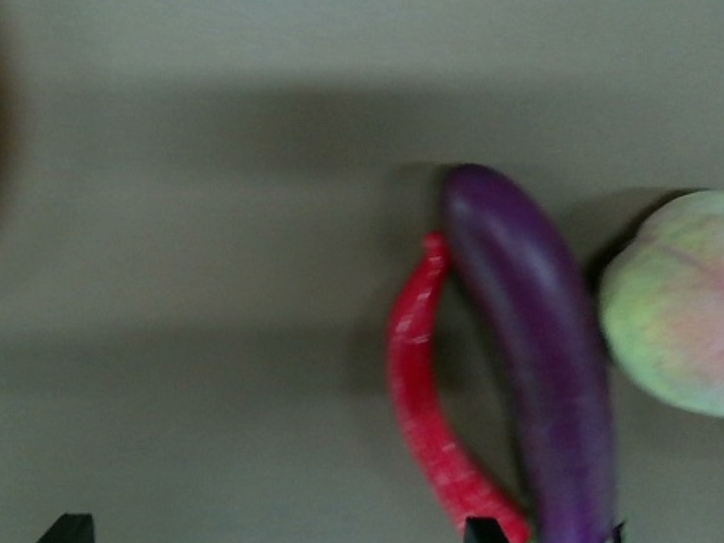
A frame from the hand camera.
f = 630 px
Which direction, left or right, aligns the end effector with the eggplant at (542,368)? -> That's right.
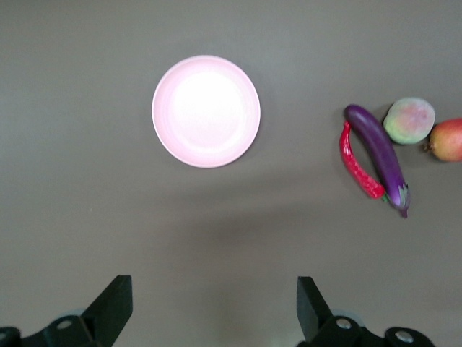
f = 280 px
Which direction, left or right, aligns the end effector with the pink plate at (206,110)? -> That's left.
